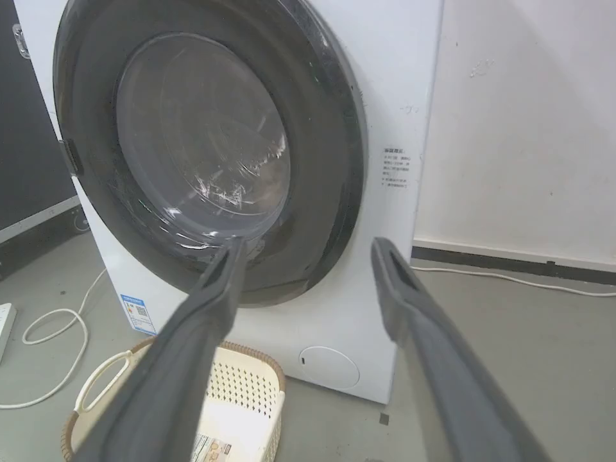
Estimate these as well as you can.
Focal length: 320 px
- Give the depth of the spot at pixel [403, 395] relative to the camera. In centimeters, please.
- About 61.7 cm.
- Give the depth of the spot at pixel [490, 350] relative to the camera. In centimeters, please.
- About 70.0 cm.
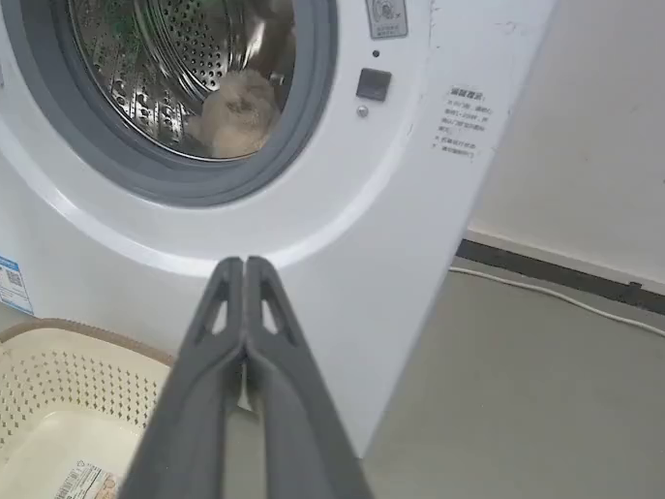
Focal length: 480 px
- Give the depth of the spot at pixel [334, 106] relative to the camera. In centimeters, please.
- About 38.8 cm.
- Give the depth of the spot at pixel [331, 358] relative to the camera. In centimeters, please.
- About 52.3 cm.
